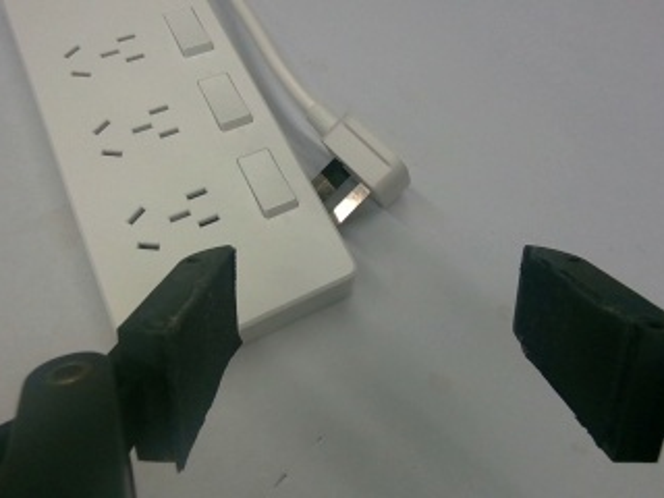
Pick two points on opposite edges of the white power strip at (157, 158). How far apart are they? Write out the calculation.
True span ≈ 8.3 cm
Endpoints: (67, 190), (273, 119)
Span in pixels = √((273 − 67)² + (190 − 119)²) = 218 px
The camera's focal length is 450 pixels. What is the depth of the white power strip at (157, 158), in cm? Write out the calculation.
Depth = focal length × true span ÷ span in pixels = 450 × 8.3 ÷ 218 = 17.1 cm
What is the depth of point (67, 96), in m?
0.184
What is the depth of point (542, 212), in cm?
21.3
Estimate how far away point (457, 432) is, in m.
0.171
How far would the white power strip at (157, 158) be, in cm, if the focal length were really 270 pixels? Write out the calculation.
Depth = focal length × true span ÷ span in pixels = 270 × 8.3 ÷ 218 = 10.3 cm
